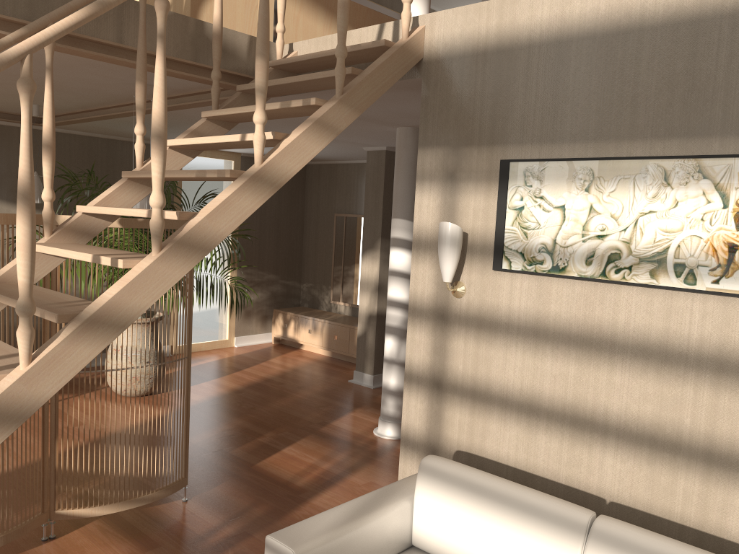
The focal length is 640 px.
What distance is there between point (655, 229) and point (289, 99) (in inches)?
92.5

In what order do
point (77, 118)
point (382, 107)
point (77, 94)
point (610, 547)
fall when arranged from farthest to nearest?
point (77, 118)
point (77, 94)
point (382, 107)
point (610, 547)

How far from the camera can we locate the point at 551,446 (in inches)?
107

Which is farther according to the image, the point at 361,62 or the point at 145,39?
the point at 361,62

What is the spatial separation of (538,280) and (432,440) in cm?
98

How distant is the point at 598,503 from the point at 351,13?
451 centimetres

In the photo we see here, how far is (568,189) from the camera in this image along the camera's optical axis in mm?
2613

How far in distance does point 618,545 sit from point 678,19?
1.85m

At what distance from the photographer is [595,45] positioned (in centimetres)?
253

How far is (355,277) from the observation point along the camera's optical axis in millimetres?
8053

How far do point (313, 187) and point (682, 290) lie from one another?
6.61 metres

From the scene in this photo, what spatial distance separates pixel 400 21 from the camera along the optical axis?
3.19 meters

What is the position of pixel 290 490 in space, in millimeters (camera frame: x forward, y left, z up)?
(3972, 490, -1323)

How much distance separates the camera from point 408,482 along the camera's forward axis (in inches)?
109

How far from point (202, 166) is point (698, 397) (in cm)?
626

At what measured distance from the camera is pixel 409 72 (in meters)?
3.16

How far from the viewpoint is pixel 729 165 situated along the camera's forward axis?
7.26 ft

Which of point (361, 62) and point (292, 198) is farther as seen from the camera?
point (292, 198)

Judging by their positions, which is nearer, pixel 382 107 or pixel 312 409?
pixel 382 107

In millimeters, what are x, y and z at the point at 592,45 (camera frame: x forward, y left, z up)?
(2540, -886, 918)

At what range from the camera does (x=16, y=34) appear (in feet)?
8.64

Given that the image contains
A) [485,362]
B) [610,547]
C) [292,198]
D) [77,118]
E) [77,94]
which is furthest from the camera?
[292,198]

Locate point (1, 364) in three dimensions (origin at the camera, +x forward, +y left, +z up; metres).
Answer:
(2.03, 1.17, -0.28)
